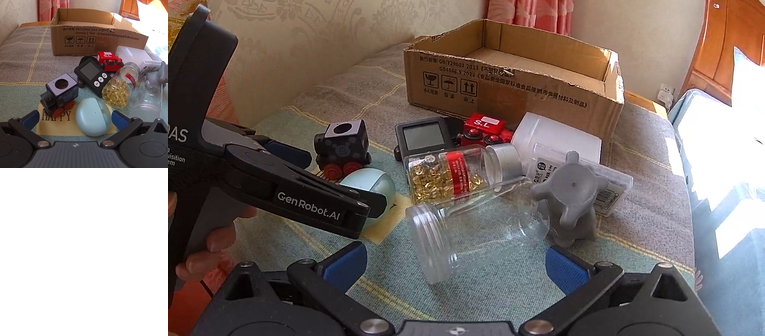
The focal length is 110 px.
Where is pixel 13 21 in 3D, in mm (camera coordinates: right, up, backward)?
(-290, 264, -337)

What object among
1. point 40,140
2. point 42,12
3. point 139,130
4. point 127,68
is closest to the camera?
point 40,140

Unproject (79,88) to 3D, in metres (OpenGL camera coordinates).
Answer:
(-0.008, -0.007, -0.202)

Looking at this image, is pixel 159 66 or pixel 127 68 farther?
pixel 159 66

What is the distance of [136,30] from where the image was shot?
0.945ft

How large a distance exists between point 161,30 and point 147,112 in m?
1.58

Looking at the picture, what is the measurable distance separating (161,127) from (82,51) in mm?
229

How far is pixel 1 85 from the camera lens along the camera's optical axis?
176mm

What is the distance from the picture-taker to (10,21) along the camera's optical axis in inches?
12.47

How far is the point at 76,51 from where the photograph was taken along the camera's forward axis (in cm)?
25.3

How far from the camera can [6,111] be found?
0.15m

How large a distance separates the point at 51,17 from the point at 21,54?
0.71 meters

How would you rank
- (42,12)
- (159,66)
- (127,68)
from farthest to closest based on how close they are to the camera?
(42,12), (159,66), (127,68)

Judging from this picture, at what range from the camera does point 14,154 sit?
0.135 feet

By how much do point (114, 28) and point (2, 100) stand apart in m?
0.27

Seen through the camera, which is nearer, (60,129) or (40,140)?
(40,140)

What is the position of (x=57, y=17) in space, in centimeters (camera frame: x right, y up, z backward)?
(-9.3, 24.7, -34.9)

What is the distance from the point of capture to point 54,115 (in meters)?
0.15

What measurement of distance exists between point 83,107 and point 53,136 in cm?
6.0

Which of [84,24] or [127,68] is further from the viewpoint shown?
[84,24]

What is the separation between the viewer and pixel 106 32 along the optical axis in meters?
0.23

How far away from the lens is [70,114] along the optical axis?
0.544 feet

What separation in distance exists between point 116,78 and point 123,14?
135.5 centimetres
